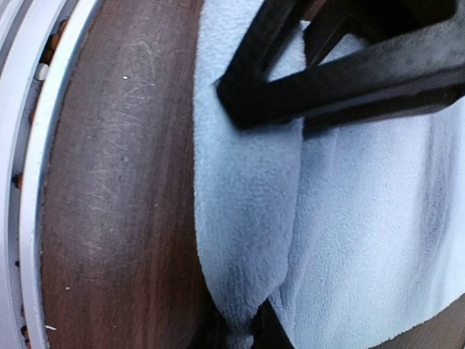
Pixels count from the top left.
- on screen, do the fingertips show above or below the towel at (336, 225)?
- Below.
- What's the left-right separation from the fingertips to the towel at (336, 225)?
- Right: 45 mm.
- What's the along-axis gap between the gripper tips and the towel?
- 25 mm.
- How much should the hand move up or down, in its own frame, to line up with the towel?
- Up: 23 mm.
